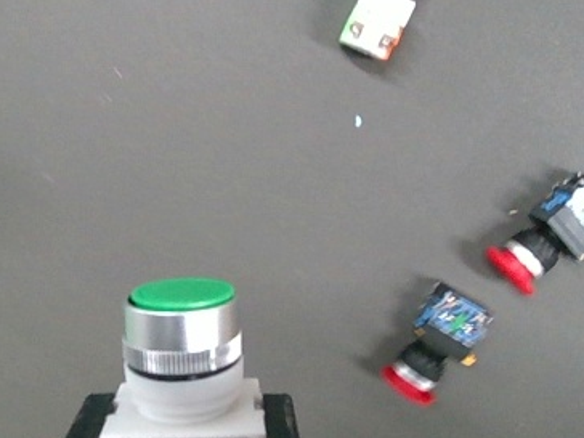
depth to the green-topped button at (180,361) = 5.2in
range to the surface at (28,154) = 15.9in
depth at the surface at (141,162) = 16.0in
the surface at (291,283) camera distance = 16.7in
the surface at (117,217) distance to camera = 16.3in
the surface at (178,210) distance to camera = 16.3in
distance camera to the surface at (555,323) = 16.9in
